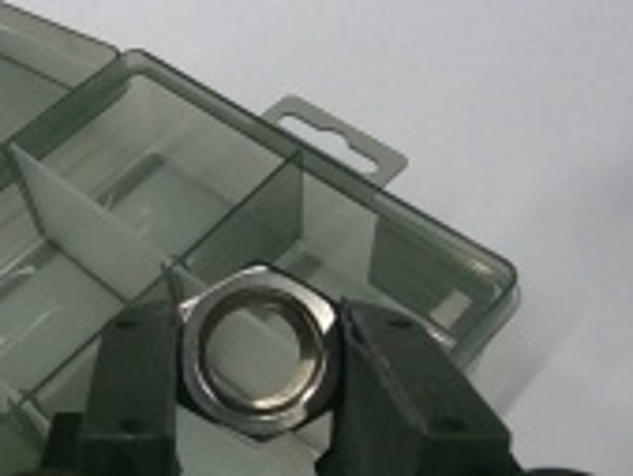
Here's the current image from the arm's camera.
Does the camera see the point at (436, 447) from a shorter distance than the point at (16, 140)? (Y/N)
Y
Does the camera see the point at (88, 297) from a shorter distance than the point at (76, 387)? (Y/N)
N
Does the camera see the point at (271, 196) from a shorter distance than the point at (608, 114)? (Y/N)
Y
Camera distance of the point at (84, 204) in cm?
20.6 centimetres
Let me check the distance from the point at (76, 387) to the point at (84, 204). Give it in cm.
5.0 centimetres
